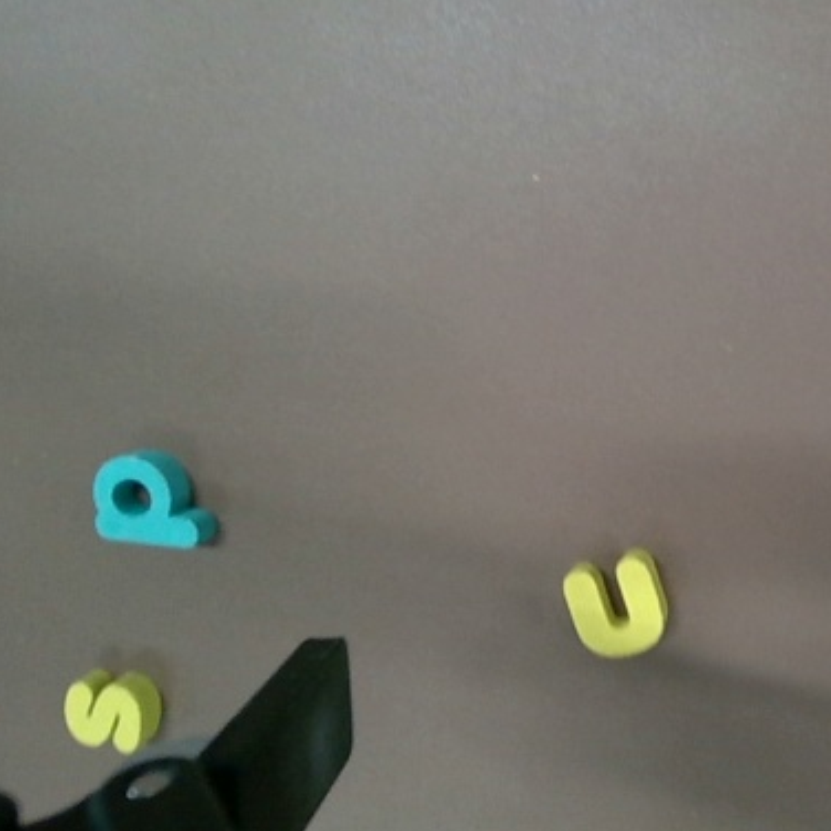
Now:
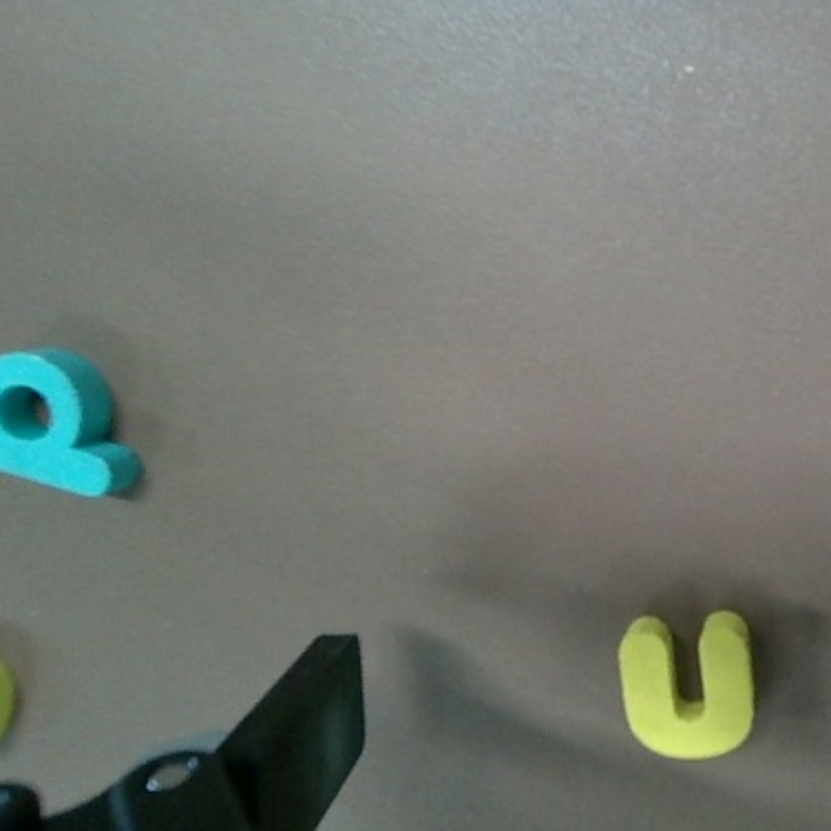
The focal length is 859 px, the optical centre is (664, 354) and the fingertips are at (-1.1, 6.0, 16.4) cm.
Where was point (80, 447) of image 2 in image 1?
[174, 515]
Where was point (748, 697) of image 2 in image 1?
[657, 604]
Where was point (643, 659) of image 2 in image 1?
[581, 592]
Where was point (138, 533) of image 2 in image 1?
[223, 569]
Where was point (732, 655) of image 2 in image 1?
[640, 577]
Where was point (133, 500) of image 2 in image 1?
[216, 546]
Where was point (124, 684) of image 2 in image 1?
[234, 678]
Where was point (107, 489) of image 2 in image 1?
[197, 541]
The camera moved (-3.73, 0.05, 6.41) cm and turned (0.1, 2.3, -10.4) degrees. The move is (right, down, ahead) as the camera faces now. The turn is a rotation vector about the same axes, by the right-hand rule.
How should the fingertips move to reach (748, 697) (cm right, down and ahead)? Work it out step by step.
Match in image 1: (657, 604)
Lens distortion: small
Without the rotation = (657, 604) rotated by (-0.1, -2.3, 10.4) degrees = (577, 598)
Disparity in x = 577 - 748 = -171 px
Pixels from centre = 577 - 664 = -87 px
Depth = (focal length × move right - pixels from centre × move ahead) / disparity = (859 × (-3.73) - (-87) × 6.41) / (-171) = (-3204.07 - (-557.67)) / (-171) = -2646.4 / (-171) = 15.5 cm
Right of the camera = (x - centre x) × depth / focal length = (748 - 664) × 15.5 / 859 = 1.5 cm
Down from the camera = (y - centre y) × depth / focal length = (697 - 354) × 15.5 / 859 = 6.2 cm
From the fingertips = (right, down, depth) - fingertips = (1.5, 6.2, 15.5) - (-1.1, 6.0, 16.4) = (2.6, 0.2, -0.9) cm
Would closing now pinch that exact spot? maybe
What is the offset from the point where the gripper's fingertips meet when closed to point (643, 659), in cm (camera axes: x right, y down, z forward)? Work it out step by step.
Match in image 1: (581, 592)
Lens distortion: small
Without the rotation = (581, 592) rotated by (-0.1, -2.3, 10.4) degrees = (504, 573)
Disparity in x = 504 - 643 = -139 px
Pixels from centre = 504 - 664 = -160 px
Depth = (focal length × move right - pixels from centre × move ahead) / disparity = (859 × (-3.73) - (-160) × 6.41) / (-139) = (-3204.07 - (-1025.6)) / (-139) = -2178.47 / (-139) = 15.7 cm
Right of the camera = (x - centre x) × depth / focal length = (643 - 664) × 15.7 / 859 = -0.4 cm
Down from the camera = (y - centre y) × depth / focal length = (659 - 354) × 15.7 / 859 = 5.6 cm
From the fingertips = (right, down, depth) - fingertips = (-0.4, 5.6, 15.7) - (-1.1, 6.0, 16.4) = (0.7, -0.4, -0.7) cm
Would closing now pinch that exact spot? yes
